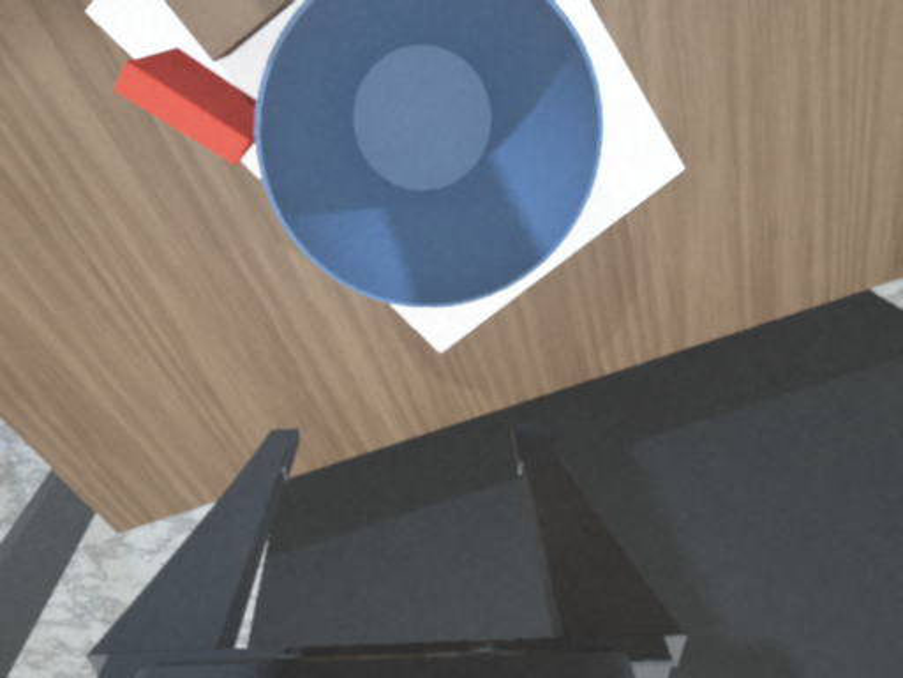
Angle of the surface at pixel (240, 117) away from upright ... 0 degrees
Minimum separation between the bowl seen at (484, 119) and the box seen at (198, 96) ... 6 mm
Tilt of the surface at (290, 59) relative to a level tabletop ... 73 degrees
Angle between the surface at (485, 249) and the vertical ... 24 degrees
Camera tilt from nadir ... 32 degrees
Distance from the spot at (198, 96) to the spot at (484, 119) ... 173 mm
